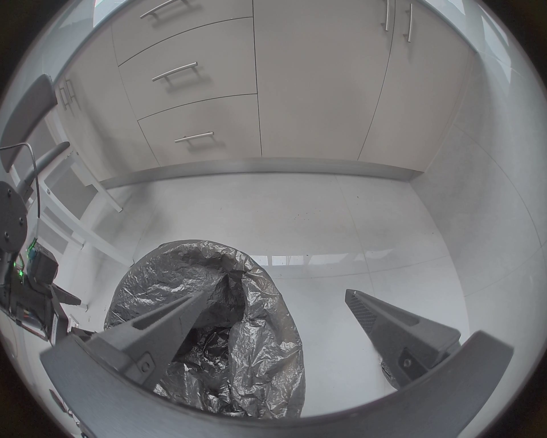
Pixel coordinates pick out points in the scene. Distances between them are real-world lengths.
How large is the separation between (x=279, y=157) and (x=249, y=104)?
0.703ft

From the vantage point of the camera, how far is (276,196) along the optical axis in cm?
56.3

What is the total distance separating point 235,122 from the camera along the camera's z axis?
1.371 ft

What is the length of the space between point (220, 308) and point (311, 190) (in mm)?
521

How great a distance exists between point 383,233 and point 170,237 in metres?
0.76

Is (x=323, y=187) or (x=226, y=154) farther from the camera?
(x=323, y=187)

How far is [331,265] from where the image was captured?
1.321 ft

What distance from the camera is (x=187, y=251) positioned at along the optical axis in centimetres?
16.4

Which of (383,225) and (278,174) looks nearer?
(383,225)

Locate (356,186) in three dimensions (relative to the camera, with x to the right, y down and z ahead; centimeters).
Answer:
(36.8, -14.2, 59.7)

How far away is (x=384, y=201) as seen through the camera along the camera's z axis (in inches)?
21.61

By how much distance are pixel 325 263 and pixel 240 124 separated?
0.51 meters

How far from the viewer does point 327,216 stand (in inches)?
19.87

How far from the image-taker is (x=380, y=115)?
1.182ft

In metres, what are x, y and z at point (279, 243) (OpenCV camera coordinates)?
(0.019, 0.076, 0.446)

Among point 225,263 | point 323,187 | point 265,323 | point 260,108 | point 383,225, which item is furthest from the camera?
point 323,187

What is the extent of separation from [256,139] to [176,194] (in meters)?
0.42

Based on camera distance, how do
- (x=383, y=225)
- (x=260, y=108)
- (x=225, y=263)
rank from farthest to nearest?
1. (x=383, y=225)
2. (x=260, y=108)
3. (x=225, y=263)

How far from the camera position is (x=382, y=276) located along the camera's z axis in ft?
1.22

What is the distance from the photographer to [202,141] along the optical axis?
46.2 cm

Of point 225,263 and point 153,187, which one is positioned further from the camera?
point 153,187

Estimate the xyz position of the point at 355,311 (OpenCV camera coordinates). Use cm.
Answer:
(5.1, 5.7, 7.5)

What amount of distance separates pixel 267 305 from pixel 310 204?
0.45 meters
